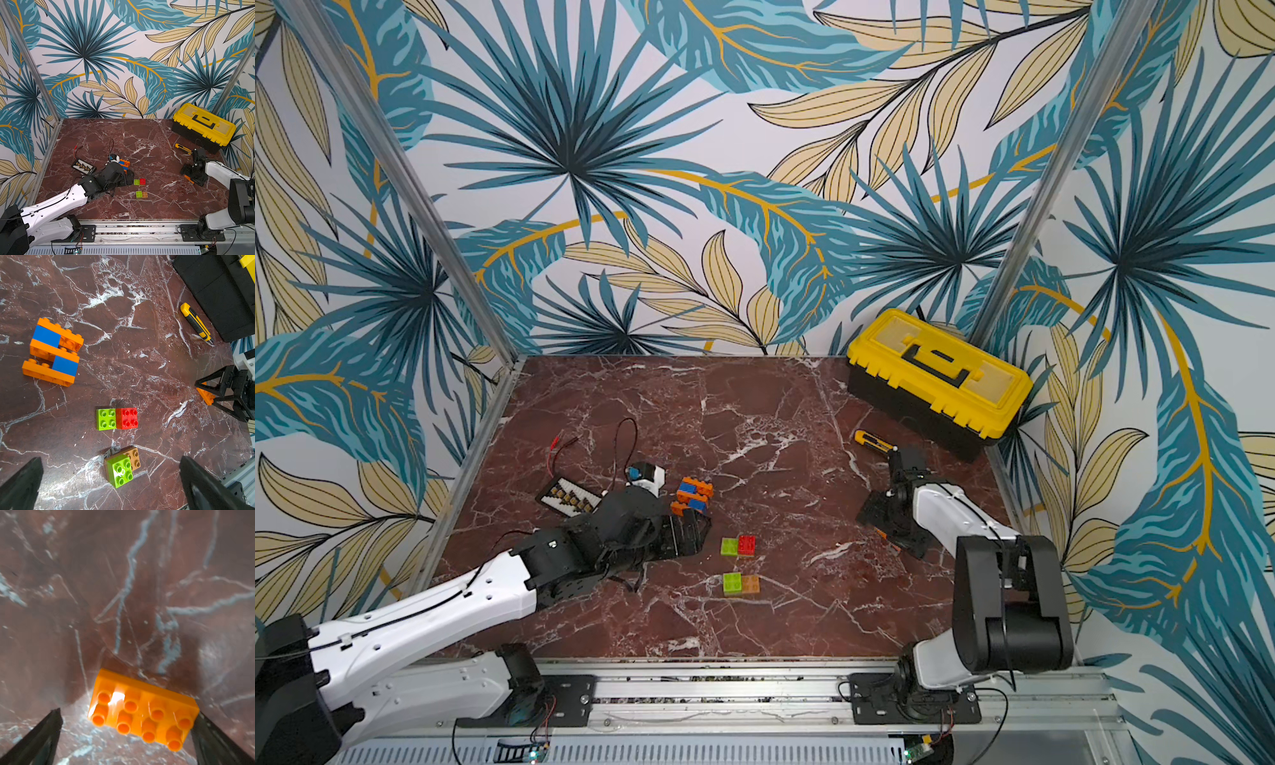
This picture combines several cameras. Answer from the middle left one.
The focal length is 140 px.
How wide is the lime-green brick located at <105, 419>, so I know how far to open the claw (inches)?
1.3 inches

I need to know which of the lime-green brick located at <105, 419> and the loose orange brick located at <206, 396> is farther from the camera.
the loose orange brick

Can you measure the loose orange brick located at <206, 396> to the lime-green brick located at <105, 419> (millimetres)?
313 millimetres

